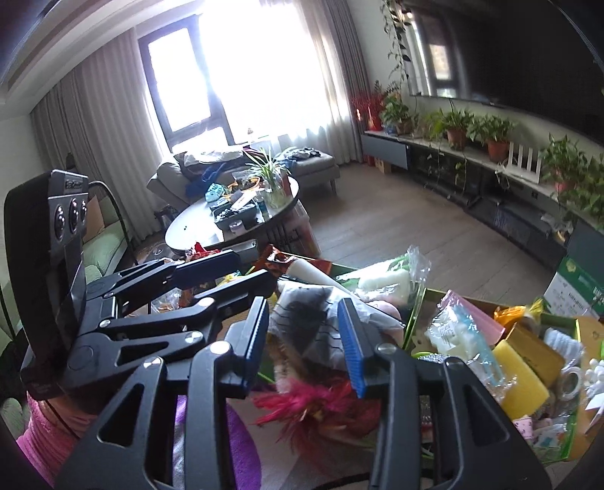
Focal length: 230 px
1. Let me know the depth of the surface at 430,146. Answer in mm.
1339 mm, roughly.
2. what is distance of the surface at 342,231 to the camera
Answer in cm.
The surface at 342,231 sits about 146.9 cm away.
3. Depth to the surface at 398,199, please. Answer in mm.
The depth is 1622 mm.
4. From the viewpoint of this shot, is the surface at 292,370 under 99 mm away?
no
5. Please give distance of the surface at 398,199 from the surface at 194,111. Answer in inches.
Somewhere around 81.3 in.
